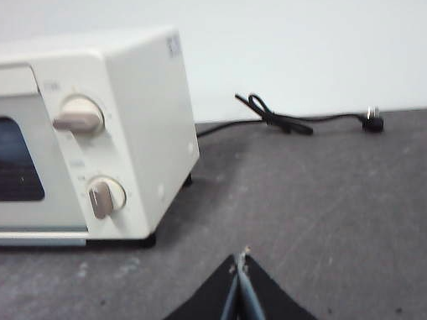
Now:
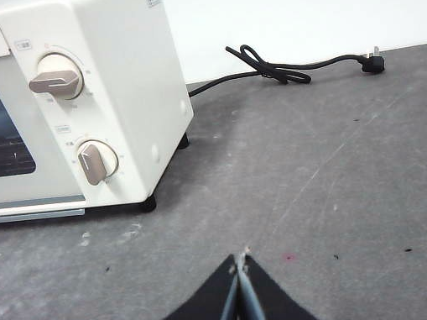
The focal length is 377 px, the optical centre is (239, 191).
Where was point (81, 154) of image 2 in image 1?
[92, 190]
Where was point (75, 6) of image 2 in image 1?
[106, 57]
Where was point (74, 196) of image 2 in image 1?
[77, 228]
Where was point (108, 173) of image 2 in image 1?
[115, 208]
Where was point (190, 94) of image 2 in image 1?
[198, 136]
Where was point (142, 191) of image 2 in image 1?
[145, 228]
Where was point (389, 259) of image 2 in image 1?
[380, 319]
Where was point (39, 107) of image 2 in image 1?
[57, 142]
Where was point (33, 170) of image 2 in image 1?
[40, 199]
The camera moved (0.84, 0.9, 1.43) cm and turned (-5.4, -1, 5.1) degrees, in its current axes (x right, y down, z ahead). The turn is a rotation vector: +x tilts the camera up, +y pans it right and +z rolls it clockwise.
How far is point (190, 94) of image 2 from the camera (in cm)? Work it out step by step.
Match in image 1: (198, 136)
Lens distortion: small
Without the rotation = (198, 136) rotated by (5.4, 1, -5.1) degrees = (198, 103)
Parallax in y = 103 − 94 = 9 px, too small to triangulate
Depth by eye ≈ 65.3 cm
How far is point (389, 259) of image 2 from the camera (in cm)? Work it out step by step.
Match in image 1: (380, 319)
Lens distortion: small
Without the rotation = (380, 319) rotated by (5.4, 1, -5.1) degrees = (393, 268)
Parallax in y = 268 − 259 = 9 px, too small to triangulate
Depth by eye ≈ 28.0 cm
